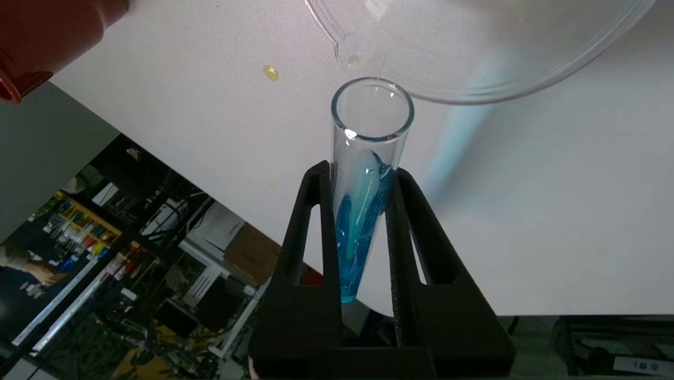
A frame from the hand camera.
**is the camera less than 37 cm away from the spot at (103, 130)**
nope

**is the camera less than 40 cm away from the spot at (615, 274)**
yep

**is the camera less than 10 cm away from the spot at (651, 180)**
nope

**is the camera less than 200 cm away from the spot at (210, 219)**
nope

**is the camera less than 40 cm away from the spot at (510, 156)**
yep

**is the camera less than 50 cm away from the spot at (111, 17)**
yep

